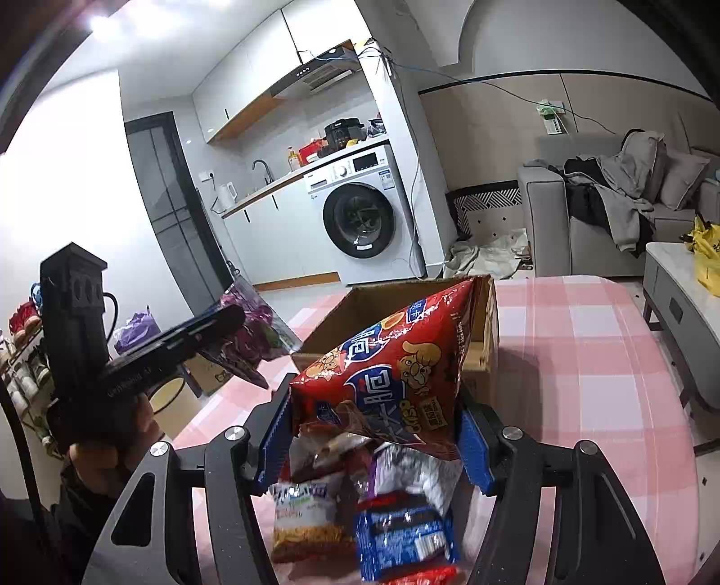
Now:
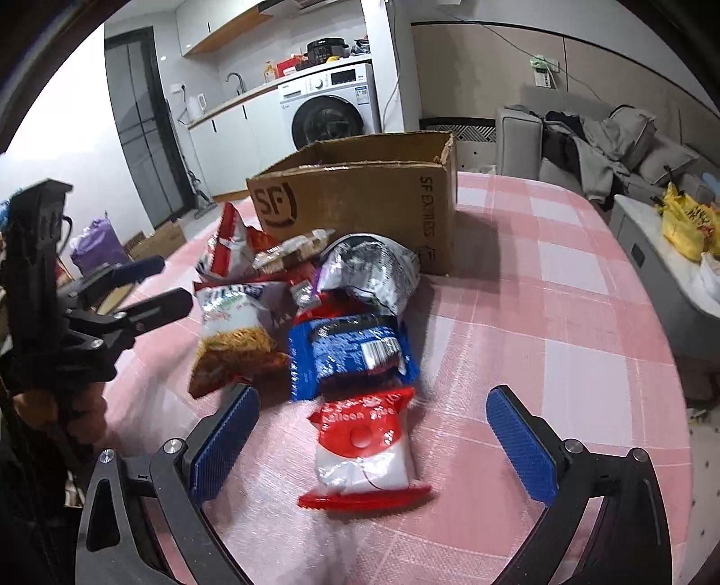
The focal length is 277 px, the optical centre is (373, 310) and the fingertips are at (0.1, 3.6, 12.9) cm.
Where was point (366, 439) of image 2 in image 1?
out of view
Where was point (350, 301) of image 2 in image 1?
[403, 494]
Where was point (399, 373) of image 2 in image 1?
[445, 557]
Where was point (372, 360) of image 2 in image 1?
[423, 553]
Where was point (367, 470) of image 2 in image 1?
out of view
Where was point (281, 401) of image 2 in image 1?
[348, 571]
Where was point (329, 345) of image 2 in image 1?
[388, 542]
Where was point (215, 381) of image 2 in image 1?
[292, 557]
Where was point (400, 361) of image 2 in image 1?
[445, 550]
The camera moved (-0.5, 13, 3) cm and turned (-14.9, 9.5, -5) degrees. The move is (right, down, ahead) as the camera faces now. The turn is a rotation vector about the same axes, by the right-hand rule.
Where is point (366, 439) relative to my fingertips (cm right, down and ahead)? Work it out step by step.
Match in image 1: out of view, so can't triangulate
Estimated depth ≈ 15.6 cm
Right of the camera ≈ -0.4 cm
Down from the camera ≈ 7.9 cm
Offset = (right, down, depth) − fingertips = (-0.4, 7.9, 15.6) − (0.1, 3.6, 12.9) = (-0.5, 4.3, 2.7) cm
Between the fingers? no
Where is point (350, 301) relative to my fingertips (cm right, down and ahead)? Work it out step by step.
Match in image 1: (403, 494)
Lens distortion: too large to triangulate
Estimated depth ≈ 25.5 cm
Right of the camera = (x − centre x) × depth ÷ focal length = (350 − 373) × 25.5 ÷ 277 = -2.1 cm
Down from the camera = (y − centre y) × depth ÷ focal length = (301 − 310) × 25.5 ÷ 277 = -0.8 cm
Offset = (right, down, depth) − fingertips = (-2.1, -0.8, 25.5) − (0.1, 3.6, 12.9) = (-2.2, -4.4, 12.6) cm
Between the fingers? no
